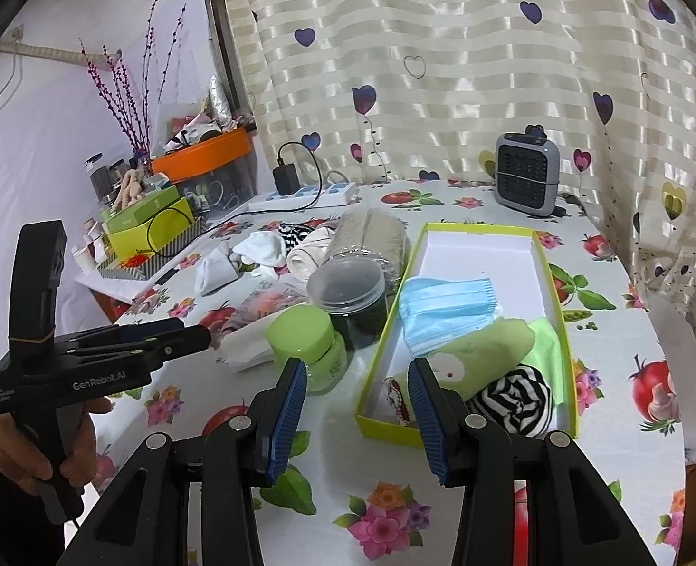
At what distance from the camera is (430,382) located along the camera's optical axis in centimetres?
9.6

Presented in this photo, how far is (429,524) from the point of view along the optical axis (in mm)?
131

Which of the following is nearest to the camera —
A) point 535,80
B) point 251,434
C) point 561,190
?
point 251,434

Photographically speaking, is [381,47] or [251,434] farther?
[381,47]

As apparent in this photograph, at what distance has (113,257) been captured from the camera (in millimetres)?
678

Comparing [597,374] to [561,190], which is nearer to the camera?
[597,374]

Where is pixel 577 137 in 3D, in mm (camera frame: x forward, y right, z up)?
(404, 467, 304)

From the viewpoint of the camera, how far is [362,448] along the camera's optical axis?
18.7cm

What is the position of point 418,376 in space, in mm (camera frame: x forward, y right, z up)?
(103, 26, -35)

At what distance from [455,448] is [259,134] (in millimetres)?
813

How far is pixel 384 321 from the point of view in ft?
0.859

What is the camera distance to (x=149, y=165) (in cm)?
74.4

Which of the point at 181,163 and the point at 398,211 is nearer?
the point at 398,211

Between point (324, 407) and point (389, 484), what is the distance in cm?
8.5

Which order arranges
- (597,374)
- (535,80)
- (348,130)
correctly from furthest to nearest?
(348,130), (535,80), (597,374)

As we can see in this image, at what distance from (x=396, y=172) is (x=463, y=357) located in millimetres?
554

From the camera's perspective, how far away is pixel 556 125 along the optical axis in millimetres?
412

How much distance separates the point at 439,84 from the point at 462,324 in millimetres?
497

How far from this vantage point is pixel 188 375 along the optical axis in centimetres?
27.7

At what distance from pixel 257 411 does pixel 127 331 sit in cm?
18.5

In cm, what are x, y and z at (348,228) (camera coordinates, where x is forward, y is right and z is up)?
(33.5, 0.0, 6.3)

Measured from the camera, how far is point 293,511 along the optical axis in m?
0.153

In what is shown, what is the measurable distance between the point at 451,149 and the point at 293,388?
1.978 ft
